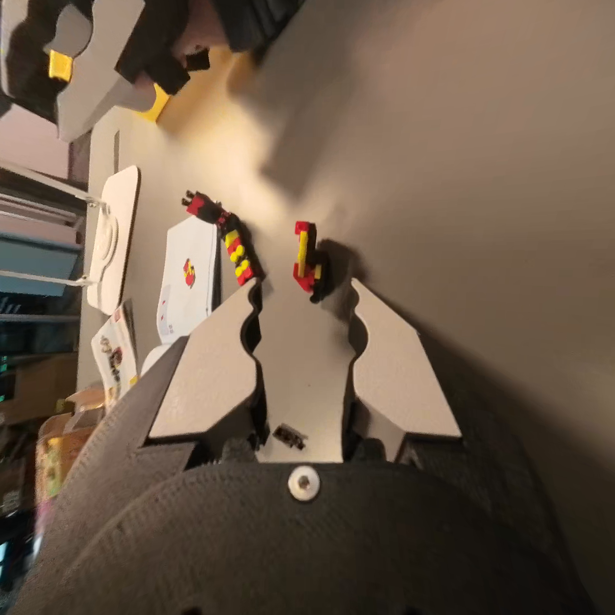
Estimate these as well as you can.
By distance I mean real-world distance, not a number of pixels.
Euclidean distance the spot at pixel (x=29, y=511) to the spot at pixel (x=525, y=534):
438.6 cm.
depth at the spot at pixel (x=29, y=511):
264.1 cm.
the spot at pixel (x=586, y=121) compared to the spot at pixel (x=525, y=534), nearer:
The spot at pixel (x=525, y=534).
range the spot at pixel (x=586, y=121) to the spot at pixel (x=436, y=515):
14.8 cm.
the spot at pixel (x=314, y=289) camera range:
16.0 cm.
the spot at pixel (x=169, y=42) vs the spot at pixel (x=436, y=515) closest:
The spot at pixel (x=436, y=515).
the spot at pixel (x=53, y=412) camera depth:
202.4 cm.
